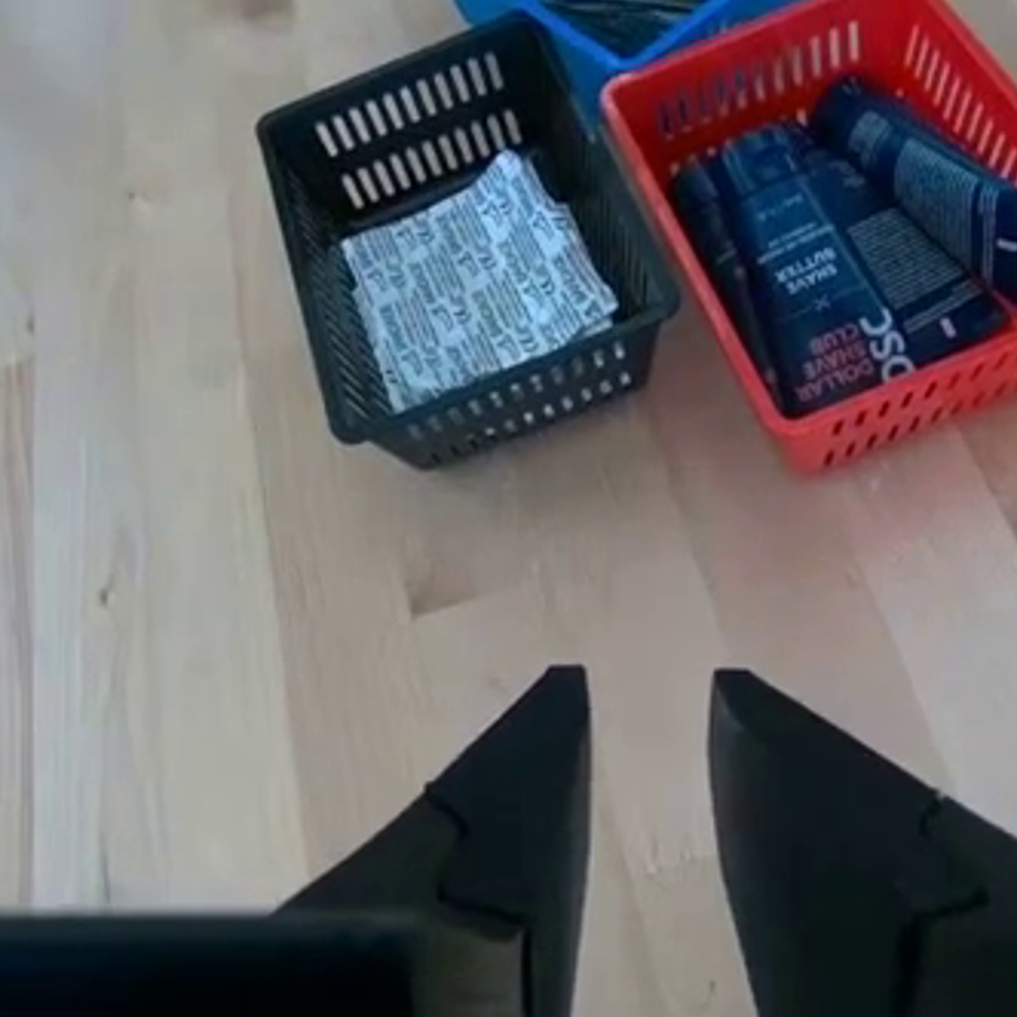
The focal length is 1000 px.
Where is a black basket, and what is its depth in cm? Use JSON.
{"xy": [381, 145], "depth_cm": 38.2}
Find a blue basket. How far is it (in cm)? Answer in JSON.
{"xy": [580, 62], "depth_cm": 35.1}
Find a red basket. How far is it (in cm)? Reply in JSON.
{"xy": [736, 84], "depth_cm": 34.1}
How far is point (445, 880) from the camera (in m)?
0.062
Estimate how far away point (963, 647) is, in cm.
28.8
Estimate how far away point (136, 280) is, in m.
0.422
